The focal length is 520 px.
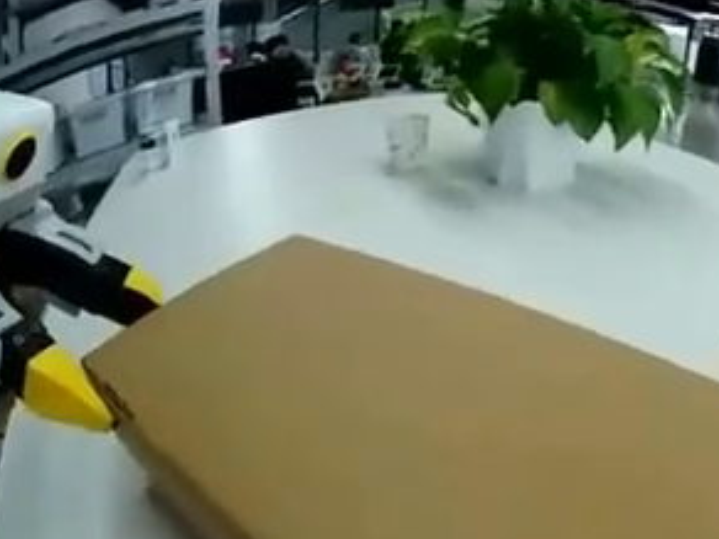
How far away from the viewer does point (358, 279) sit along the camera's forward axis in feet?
0.809

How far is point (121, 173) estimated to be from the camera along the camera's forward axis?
47.78 inches

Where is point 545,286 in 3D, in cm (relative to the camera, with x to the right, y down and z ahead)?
(16.0, 1.3, 43.2)

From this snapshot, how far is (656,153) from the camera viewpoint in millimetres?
959

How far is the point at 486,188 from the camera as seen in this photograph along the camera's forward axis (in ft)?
2.301

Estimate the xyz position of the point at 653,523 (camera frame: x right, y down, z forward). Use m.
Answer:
(0.072, 0.063, 0.104)

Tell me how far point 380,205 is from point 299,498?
0.547 metres

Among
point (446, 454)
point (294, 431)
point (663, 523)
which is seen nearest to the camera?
point (663, 523)

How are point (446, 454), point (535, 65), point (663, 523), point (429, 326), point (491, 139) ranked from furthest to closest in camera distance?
point (491, 139), point (535, 65), point (429, 326), point (446, 454), point (663, 523)

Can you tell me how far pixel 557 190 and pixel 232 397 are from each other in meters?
0.616

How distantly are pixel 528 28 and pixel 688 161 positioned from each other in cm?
60.2

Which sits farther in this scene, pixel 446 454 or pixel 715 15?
pixel 715 15

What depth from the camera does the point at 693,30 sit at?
487.5 centimetres

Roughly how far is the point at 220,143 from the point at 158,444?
1.217 metres

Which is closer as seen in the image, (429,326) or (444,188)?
(429,326)

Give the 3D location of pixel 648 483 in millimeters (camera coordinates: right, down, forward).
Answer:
(77, 57, 116)

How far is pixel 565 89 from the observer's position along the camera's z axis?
1.837ft

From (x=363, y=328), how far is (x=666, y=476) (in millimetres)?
126

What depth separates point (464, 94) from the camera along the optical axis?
0.659 metres

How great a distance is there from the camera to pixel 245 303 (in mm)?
254

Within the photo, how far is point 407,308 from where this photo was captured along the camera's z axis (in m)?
0.215

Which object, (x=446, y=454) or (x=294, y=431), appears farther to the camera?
(x=294, y=431)

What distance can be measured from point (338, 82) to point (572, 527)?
20.537 feet
